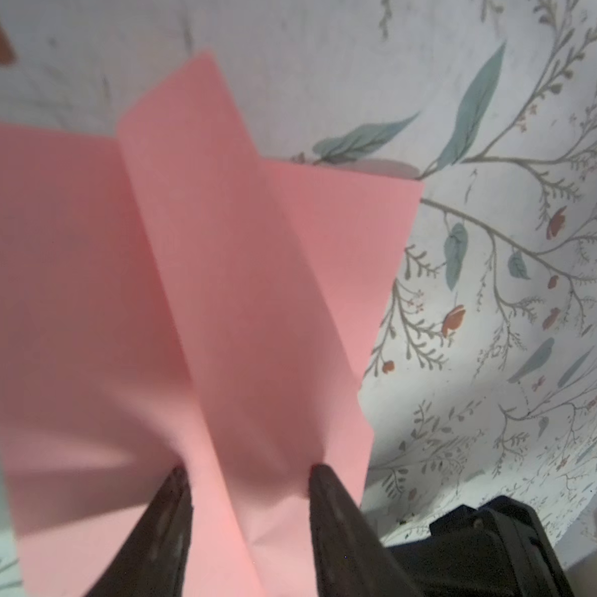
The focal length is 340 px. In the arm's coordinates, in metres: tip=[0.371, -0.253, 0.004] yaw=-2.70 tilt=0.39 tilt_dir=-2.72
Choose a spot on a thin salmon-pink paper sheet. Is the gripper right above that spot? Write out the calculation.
Thin salmon-pink paper sheet: pixel (179, 271)
Spot straight below the gripper: (237, 456)
Gap right in the image: about -0.013 m
Gap up in the image: about 0.060 m
Image right, in the arm's axes = (cos(yaw), sin(yaw)) = (cos(-2.70), sin(-2.70)) = (-0.904, -0.427)
Image up, in the arm's axes = (-sin(yaw), cos(yaw)) = (0.427, -0.904)
Move = gap right * image right + gap up * image up = -0.013 * (-0.904, -0.427) + 0.060 * (0.427, -0.904) = (0.037, -0.049) m
Target = tip + move = (0.371, -0.253) + (0.037, -0.049) = (0.408, -0.302) m
Distance to move = sqrt(0.037^2 + (-0.049)^2) = 0.061 m
Lined up (within 0.02 m)? 0.061 >= 0.02, so no
